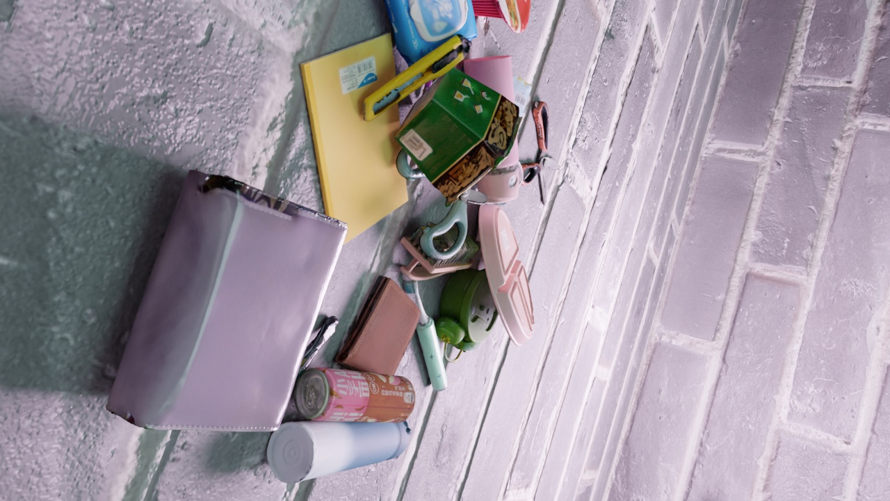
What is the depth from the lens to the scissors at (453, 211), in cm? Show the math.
Edge pixels: (404, 150), (436, 260)
Real size parallel to the image plane ≈ 14.4 cm
Size in pixels = sqrt((436 - 404)^2 + (260 - 150)^2) = 115 px
Focal length ≈ 640 px
Depth = focal length * real size / size in pixels = 640 * 14.4 / 115 = 80.1 cm
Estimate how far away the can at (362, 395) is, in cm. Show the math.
Edge pixels: (294, 393), (415, 398)
Real size parallel to the image plane ≈ 14.1 cm
Size in pixels = sqrt((415 - 294)^2 + (398 - 393)^2) = 121 px
Depth = focal length * real size / size in pixels = 640 * 14.1 / 121 = 74.6 cm
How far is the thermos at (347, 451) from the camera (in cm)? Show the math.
Edge pixels: (267, 459), (407, 424)
Real size parallel to the image plane ≈ 17.5 cm
Size in pixels = sqrt((407 - 267)^2 + (459 - 424)^2) = 144 px
Depth = focal length * real size / size in pixels = 640 * 17.5 / 144 = 77.8 cm
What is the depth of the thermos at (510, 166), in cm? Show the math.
Edge pixels: (486, 56), (503, 203)
Real size parallel to the image plane ≈ 20.8 cm
Size in pixels = sqrt((503 - 486)^2 + (203 - 56)^2) = 148 px
Depth = focal length * real size / size in pixels = 640 * 20.8 / 148 = 89.9 cm
